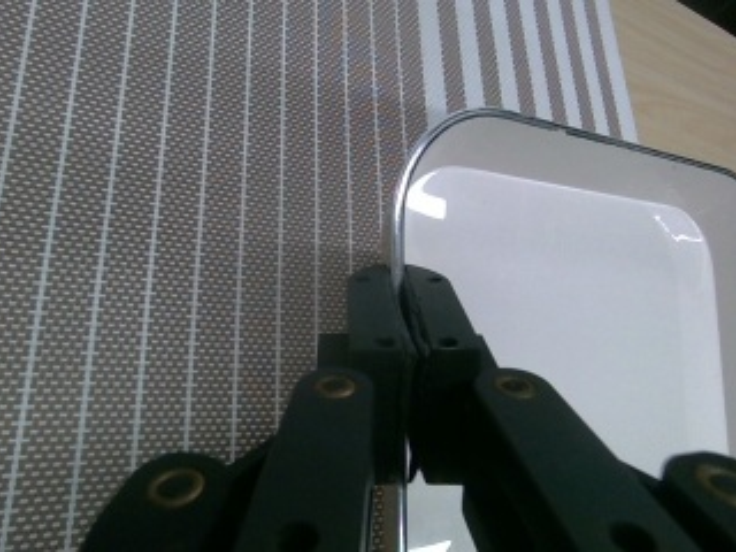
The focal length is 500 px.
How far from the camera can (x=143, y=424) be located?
127mm

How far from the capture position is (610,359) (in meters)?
0.191

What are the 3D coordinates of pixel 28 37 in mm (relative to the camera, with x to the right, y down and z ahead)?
(-96, -67, 135)

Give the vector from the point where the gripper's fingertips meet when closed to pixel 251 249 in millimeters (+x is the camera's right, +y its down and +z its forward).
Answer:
(-41, -16, 40)

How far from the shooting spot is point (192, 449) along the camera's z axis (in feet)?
0.431

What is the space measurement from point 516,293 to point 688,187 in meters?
0.092

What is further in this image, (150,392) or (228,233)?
(228,233)

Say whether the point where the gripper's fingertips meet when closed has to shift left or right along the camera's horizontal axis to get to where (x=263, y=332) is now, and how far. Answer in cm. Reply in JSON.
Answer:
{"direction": "left", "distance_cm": 3.6}

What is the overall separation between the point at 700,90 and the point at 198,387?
38.0 cm

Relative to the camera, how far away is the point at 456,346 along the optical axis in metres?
0.080

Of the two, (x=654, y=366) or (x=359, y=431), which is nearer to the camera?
(x=359, y=431)

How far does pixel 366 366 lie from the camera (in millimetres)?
80

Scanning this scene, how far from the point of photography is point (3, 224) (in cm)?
12.1

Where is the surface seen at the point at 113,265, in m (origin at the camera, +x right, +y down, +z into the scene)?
(-0.069, -0.003, 0.132)

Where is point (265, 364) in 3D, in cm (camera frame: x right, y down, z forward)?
(-3.1, 2.6, 14.8)

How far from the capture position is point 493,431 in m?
0.066

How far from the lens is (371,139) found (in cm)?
18.9

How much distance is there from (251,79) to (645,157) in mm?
145

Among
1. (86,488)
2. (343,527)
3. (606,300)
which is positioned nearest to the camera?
(343,527)

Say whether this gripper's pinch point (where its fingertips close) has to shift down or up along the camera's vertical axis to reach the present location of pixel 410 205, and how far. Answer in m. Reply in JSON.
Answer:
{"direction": "up", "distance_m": 0.031}

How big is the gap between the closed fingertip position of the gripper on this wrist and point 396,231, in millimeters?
19

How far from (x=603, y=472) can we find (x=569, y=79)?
260 mm

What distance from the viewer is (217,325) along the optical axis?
0.143 m

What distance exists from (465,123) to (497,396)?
108 mm

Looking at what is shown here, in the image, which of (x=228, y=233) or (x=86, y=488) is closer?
(x=86, y=488)

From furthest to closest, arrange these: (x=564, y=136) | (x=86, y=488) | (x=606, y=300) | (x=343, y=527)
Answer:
1. (x=606, y=300)
2. (x=564, y=136)
3. (x=86, y=488)
4. (x=343, y=527)

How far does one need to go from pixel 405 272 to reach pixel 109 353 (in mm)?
80
